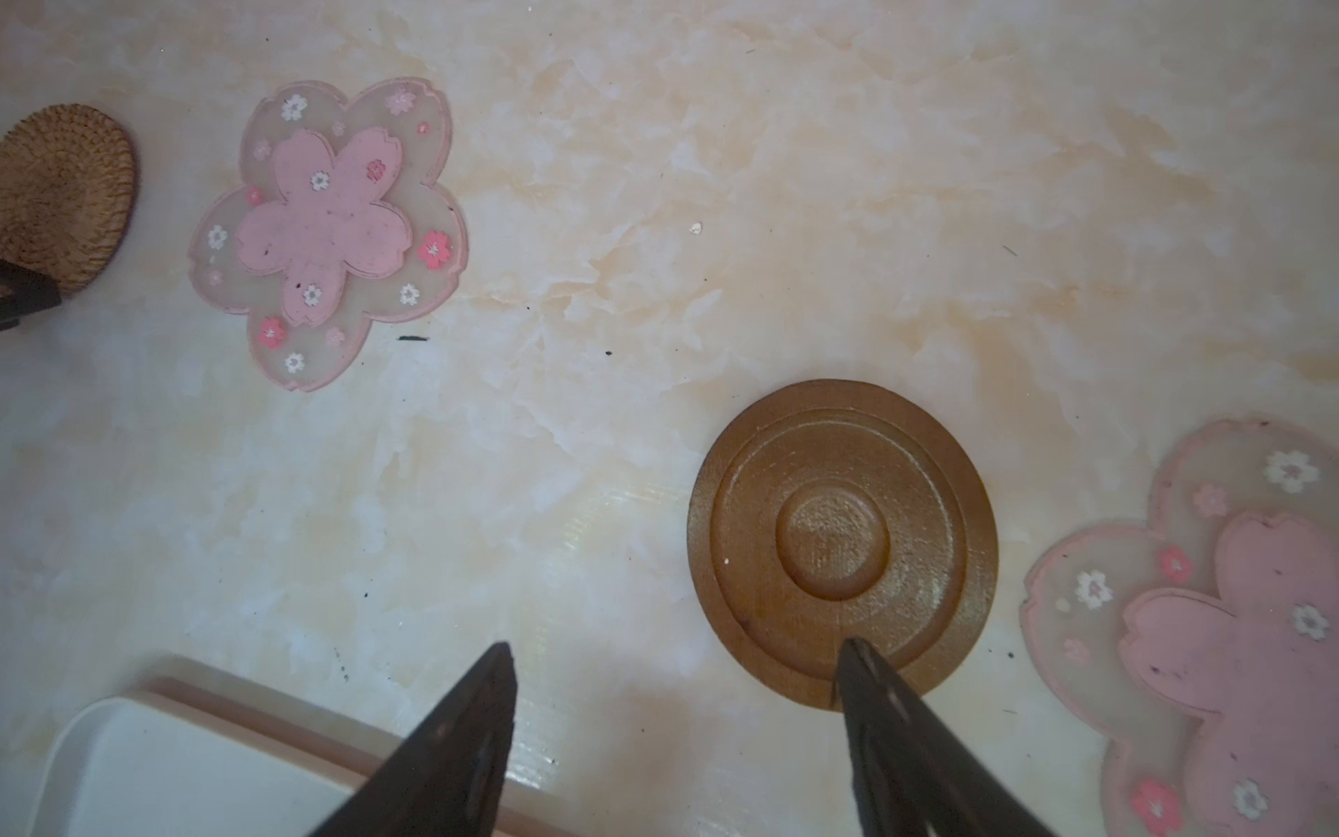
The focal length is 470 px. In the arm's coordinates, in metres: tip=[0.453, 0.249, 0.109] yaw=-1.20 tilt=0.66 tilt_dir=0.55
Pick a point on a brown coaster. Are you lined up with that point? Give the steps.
Brown coaster: at (840, 543)
Going straight down, the gripper lands at: (703, 596)
Error right in the image ≈ 0.050 m
Error up in the image ≈ 0.019 m
Image right, in the arm's axes = (cos(yaw), sin(yaw)) = (cos(-1.20), sin(-1.20)) = (0.362, -0.932)
Image up, in the arm's axes = (-sin(yaw), cos(yaw)) = (0.932, 0.362)
Move = error right × image right + error up × image up = 0.050 × (0.362, -0.932) + 0.019 × (0.932, 0.362) = (0.036, -0.040) m
New position = tip + move = (0.453, 0.249) + (0.036, -0.040) = (0.489, 0.209) m
Distance to move = √(0.036² + (-0.040)²) = 0.054 m
Lined up (within 0.02 m)? 0.054 ≥ 0.02, so no
